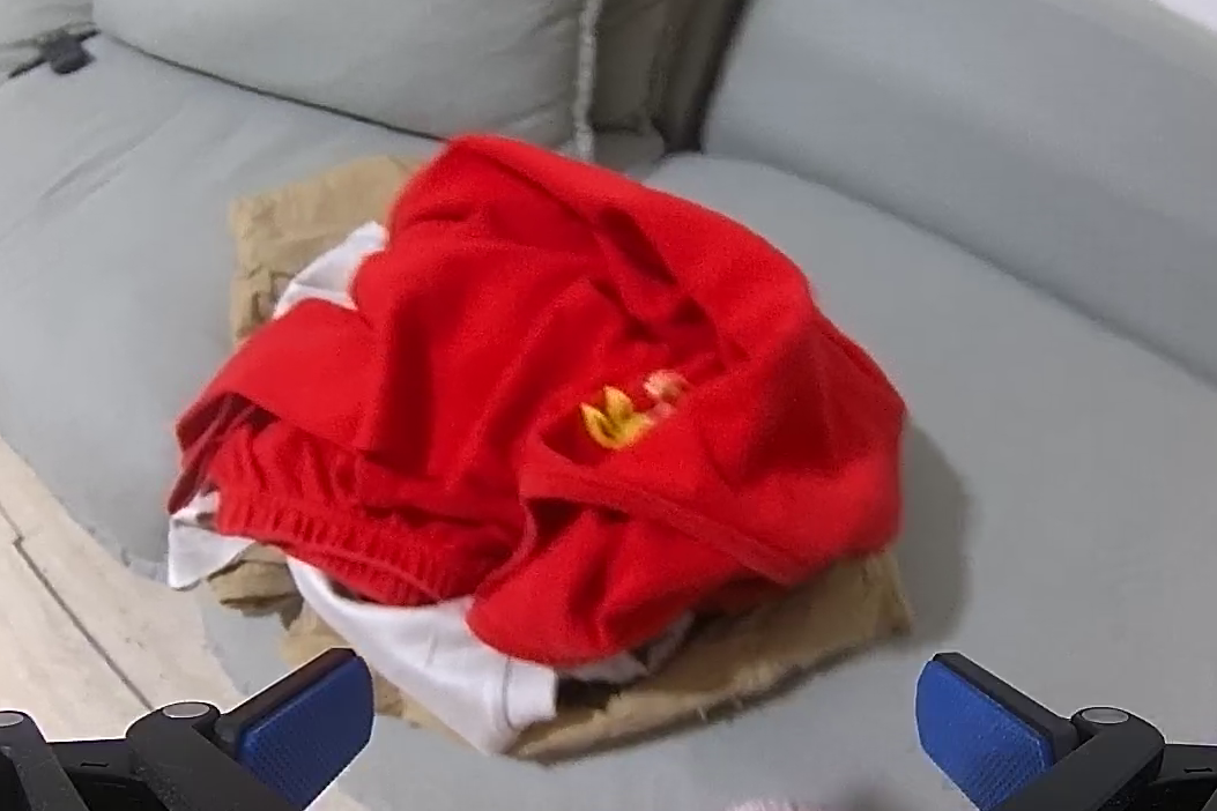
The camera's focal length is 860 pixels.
The red garment at <412, 443> sits toward which compass direction, east or west, if this photo was taken with the camera level and looking north? west
Would a small pan to the left move the red garment at <412, 443> closer to the edge of the picture? no
